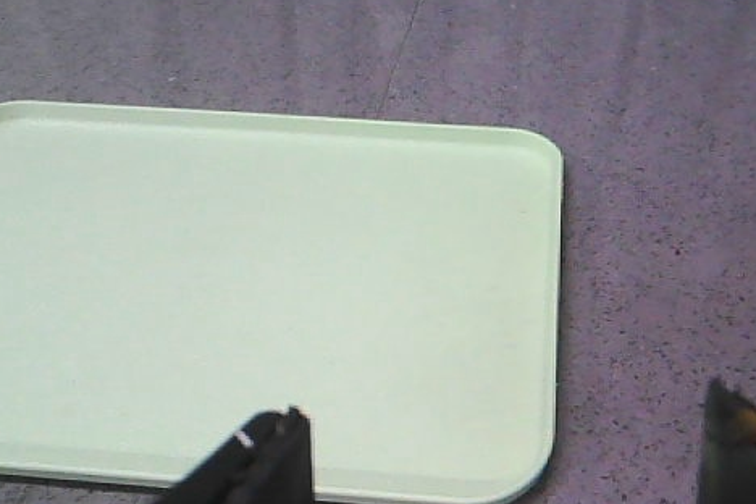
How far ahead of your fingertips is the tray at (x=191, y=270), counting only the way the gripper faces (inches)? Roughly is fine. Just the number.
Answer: 11
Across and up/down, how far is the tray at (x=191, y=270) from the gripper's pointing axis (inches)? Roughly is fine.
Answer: left: 6 / down: 3
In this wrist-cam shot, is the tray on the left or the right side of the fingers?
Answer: left
